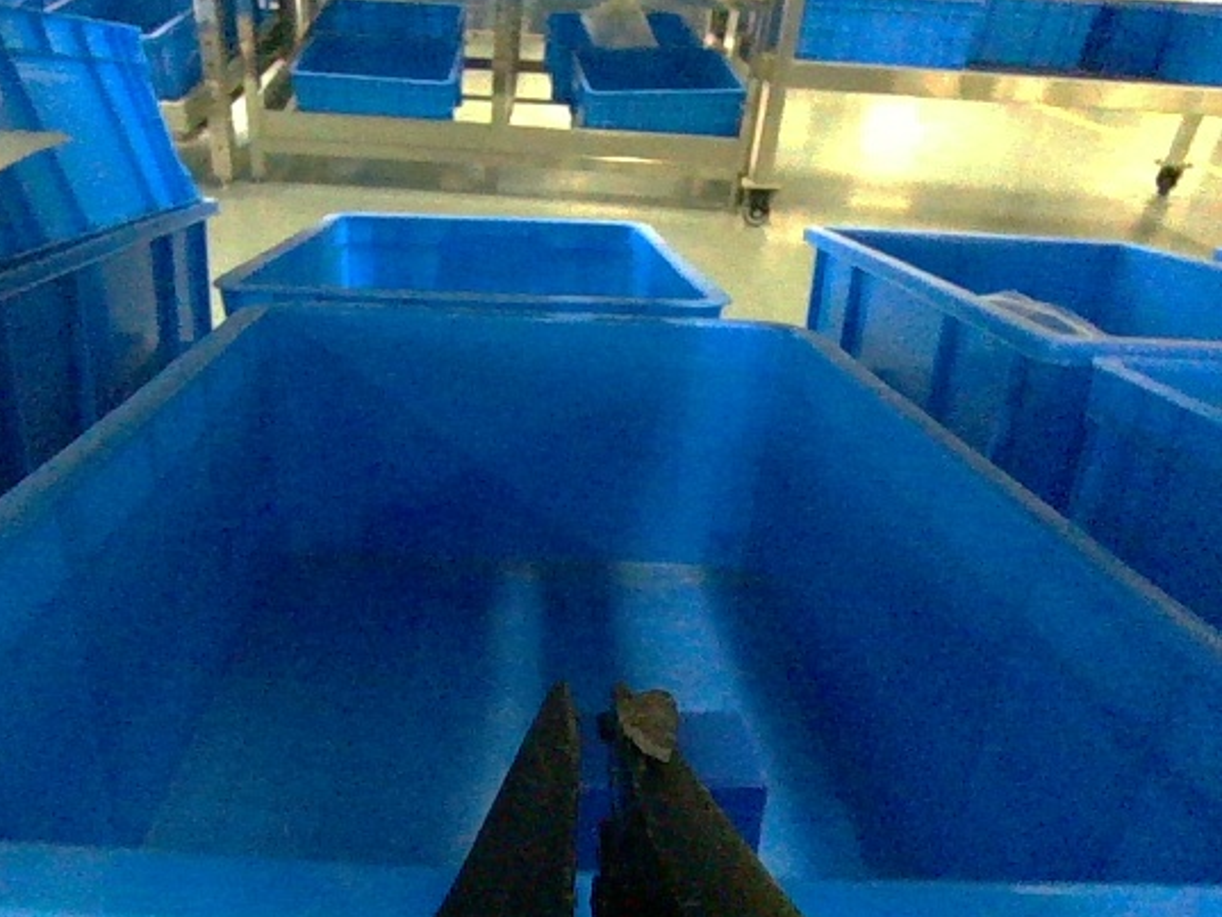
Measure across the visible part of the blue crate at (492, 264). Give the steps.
True size: about 32.5 cm
Edge pixels: (249, 263), (688, 265)
Size in the image = sqrt((688 - 249)^2 + (265 - 263)^2) = 439 px
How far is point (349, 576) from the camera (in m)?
0.55
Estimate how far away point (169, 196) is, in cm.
82.0
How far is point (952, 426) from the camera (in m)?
0.63
